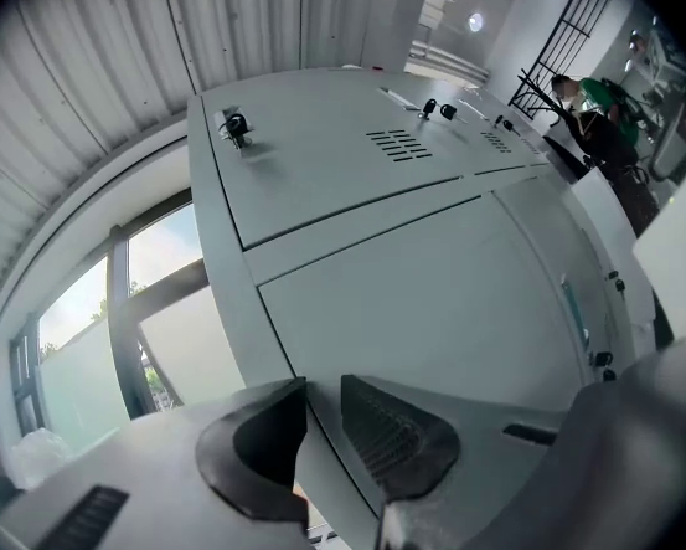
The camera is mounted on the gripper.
[request] How far away from the viewer does point [407, 339] sit in centimeters? Roughly is fine.
[reply] 12 centimeters
[request] Distance to point [211, 383] exceeds distance to point [457, 355] by how much in centimeters? Roughly is fine.
[reply] 56 centimeters
[request] Could you check which is nearer to the camera, point [282, 129] or point [263, 345]?
[reply] Point [263, 345]
[request] Please report the distance between the lens and point [232, 147]. Give it in centimeters. Roughly is fine.
[reply] 17 centimeters
[request] For this image, determine the depth of point [381, 179]. Give it in centimeters. Roughly is fine.
[reply] 17 centimeters
